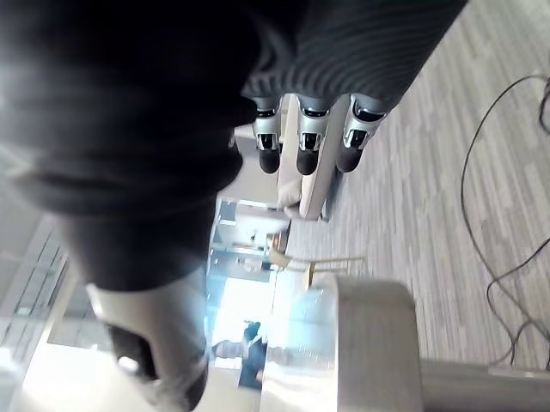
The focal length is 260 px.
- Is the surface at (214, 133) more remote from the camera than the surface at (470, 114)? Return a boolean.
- False
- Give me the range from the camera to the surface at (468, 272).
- 850 millimeters
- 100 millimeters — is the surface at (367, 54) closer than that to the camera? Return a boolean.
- True
